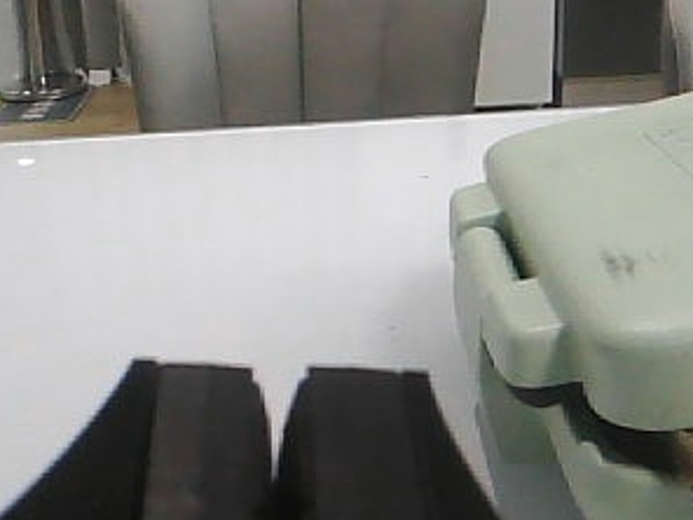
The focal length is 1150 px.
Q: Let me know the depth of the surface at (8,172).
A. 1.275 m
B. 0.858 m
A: B. 0.858 m
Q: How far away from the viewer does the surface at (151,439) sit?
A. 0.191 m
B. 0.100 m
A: B. 0.100 m
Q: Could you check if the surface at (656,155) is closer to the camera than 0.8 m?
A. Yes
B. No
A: A. Yes
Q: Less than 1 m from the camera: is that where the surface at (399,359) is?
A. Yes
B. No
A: A. Yes
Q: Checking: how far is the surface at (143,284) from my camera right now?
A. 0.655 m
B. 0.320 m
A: A. 0.655 m
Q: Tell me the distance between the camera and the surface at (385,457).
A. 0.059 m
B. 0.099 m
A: B. 0.099 m
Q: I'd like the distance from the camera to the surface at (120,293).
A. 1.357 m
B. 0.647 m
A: B. 0.647 m
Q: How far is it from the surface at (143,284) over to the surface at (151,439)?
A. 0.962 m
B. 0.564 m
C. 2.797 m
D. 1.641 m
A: B. 0.564 m
